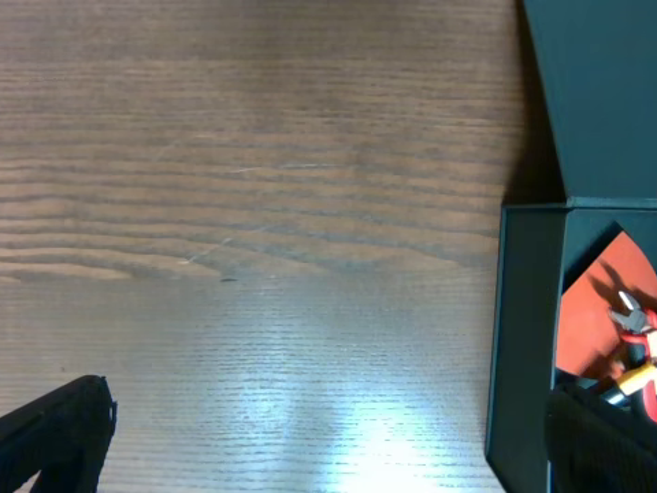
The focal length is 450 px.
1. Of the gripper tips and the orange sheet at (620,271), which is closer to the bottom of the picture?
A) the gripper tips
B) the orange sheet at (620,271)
A
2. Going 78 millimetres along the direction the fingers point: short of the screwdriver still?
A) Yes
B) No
A
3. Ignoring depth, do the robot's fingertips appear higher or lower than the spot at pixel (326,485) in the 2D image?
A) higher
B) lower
A
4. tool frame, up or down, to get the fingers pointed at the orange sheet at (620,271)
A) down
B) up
A
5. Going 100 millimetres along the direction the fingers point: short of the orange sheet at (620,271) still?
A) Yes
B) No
A
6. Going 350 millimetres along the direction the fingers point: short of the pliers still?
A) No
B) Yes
A
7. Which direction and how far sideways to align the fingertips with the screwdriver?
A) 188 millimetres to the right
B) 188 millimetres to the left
A
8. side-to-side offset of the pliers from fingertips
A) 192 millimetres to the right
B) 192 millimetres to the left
A
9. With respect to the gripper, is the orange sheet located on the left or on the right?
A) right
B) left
A
